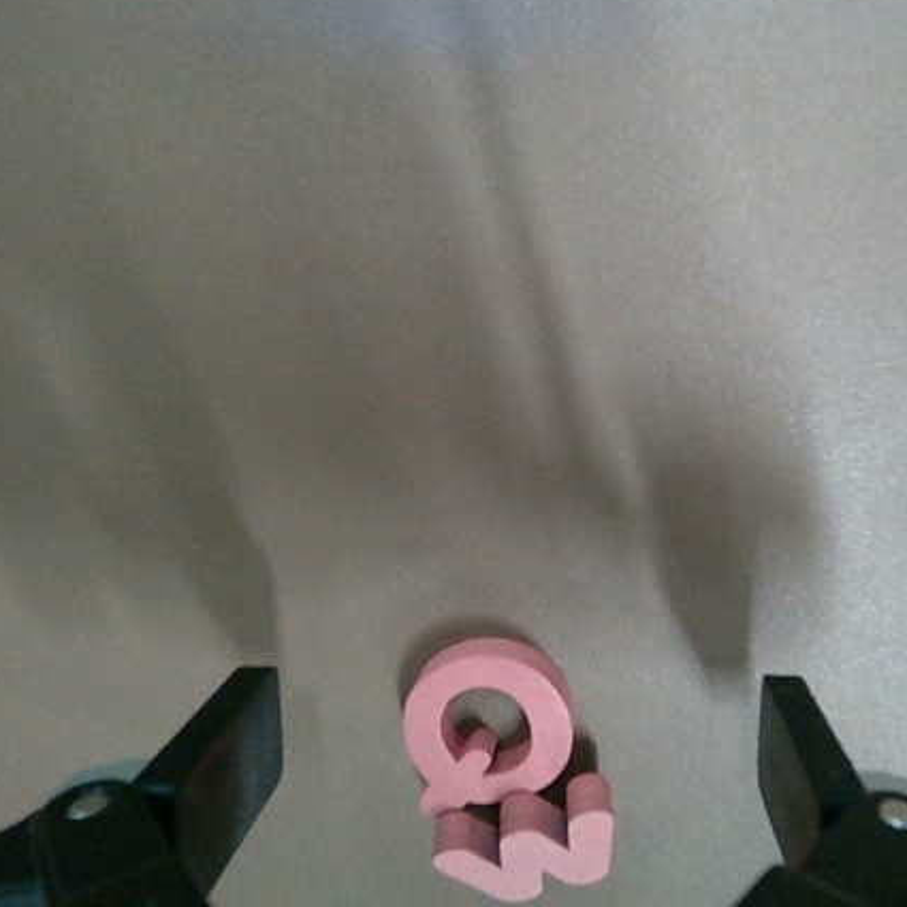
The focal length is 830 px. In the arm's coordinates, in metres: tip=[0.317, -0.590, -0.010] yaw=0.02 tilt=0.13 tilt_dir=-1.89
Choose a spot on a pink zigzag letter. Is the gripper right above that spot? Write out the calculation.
Pink zigzag letter: at (540, 841)
Spot straight below the gripper: (522, 716)
Offset right in the image ≈ 0.005 m
Offset up in the image ≈ -0.017 m
Image right, in the arm's axes = (cos(yaw), sin(yaw)) = (cos(0.02), sin(0.02)) = (1.000, 0.020)
Image up, in the arm's axes = (-sin(yaw), cos(yaw)) = (-0.020, 1.000)
Move = offset right × image right + offset up × image up = 0.005 × (1.000, 0.020) + (-0.017) × (-0.020, 1.000) = (0.005, -0.017) m
Goal = tip + move = (0.317, -0.590) + (0.005, -0.017) = (0.322, -0.607) m
Length of the move = √(0.005² + (-0.017)²) = 0.018 m
Lined up (within 0.02 m)? 0.018 < 0.02, so yes
